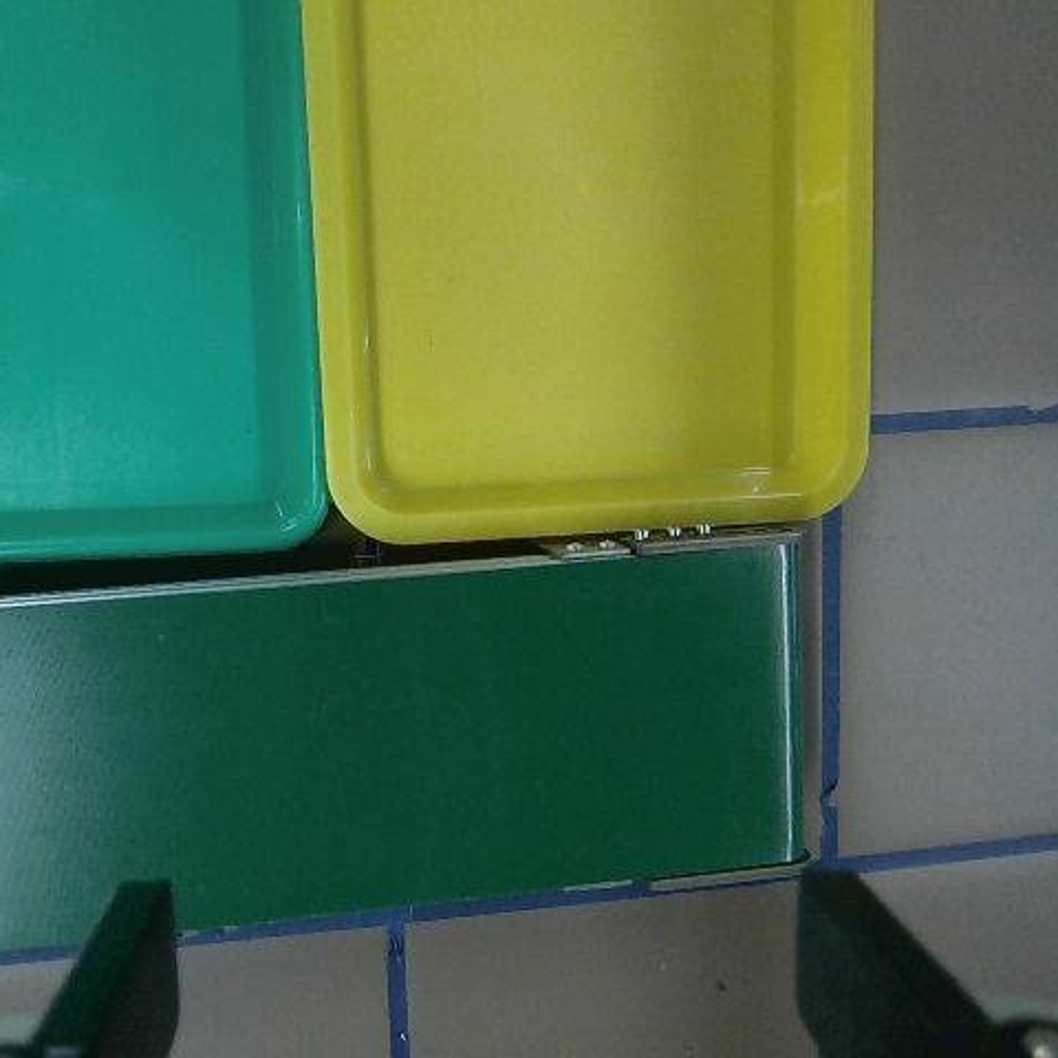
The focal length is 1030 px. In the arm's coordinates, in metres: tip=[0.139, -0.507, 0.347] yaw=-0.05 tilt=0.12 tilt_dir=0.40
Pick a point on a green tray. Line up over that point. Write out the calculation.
Green tray: at (25, 214)
Going straight down, the gripper lands at: (362, 628)
Gap right in the picture ≈ -0.145 m
Gap up in the picture ≈ 0.186 m
Picture right, in the arm's axes = (cos(yaw), sin(yaw)) = (cos(-0.05), sin(-0.05)) = (0.999, -0.050)
Picture up, in the arm's axes = (-sin(yaw), cos(yaw)) = (0.050, 0.999)
Move = gap right × picture right + gap up × picture up = -0.145 × (0.999, -0.050) + 0.186 × (0.050, 0.999) = (-0.136, 0.193) m
New position = tip + move = (0.139, -0.507) + (-0.136, 0.193) = (0.003, -0.314) m
Length of the move = √((-0.136)² + 0.193²) = 0.236 m
Lined up before moving (within 0.02 m)? 0.236 ≥ 0.02, so no
